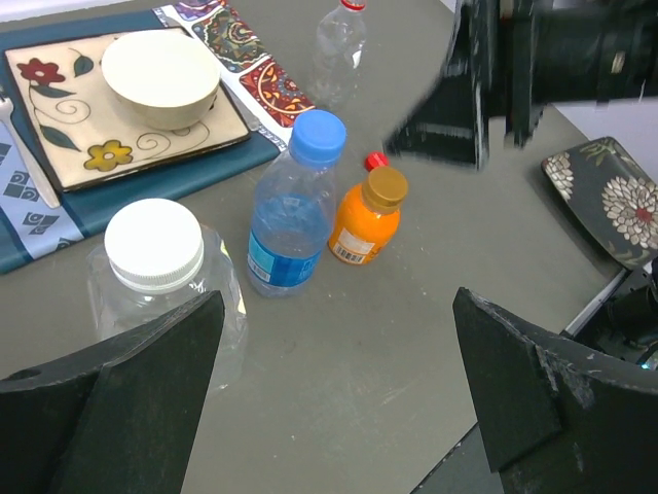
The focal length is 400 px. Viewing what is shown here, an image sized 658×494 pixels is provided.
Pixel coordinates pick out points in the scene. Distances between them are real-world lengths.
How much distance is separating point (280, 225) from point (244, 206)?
0.178 meters

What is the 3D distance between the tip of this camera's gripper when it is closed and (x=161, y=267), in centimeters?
7.6

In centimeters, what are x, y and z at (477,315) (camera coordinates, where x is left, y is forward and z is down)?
(-4.4, 12.4, 2.1)

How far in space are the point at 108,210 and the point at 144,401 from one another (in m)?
0.369

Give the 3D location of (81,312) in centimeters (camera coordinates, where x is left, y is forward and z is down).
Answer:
(23.0, 36.3, 5.9)

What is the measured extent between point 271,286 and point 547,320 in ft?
1.109

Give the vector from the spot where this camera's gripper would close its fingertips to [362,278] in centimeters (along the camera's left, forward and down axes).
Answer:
(-3.0, 30.0, 1.5)

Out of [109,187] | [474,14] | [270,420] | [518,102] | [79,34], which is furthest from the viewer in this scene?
[79,34]

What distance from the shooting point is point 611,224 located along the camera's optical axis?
0.577 meters

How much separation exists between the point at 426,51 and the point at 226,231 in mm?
482

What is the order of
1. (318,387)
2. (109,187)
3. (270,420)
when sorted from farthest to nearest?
(109,187)
(318,387)
(270,420)

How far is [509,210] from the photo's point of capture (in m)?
0.552

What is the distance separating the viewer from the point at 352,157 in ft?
1.728

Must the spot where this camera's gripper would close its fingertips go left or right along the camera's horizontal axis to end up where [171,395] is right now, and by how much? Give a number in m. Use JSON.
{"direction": "left", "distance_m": 0.044}

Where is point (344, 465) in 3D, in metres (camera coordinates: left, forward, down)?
(-0.010, 0.359, 0.196)

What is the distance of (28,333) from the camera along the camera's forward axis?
34.4cm

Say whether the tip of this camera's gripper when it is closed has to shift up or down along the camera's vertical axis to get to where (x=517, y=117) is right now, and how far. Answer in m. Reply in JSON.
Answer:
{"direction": "up", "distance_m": 0.098}

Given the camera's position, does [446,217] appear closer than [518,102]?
No

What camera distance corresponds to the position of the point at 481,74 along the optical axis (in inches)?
8.66

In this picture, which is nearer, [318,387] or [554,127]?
[318,387]

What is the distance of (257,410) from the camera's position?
1.188 feet

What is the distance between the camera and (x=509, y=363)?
100 mm

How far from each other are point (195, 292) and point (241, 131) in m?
0.326

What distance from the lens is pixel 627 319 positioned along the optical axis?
0.469 metres

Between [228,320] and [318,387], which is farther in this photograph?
[318,387]

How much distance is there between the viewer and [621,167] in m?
0.631

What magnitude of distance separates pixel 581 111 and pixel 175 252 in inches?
29.47
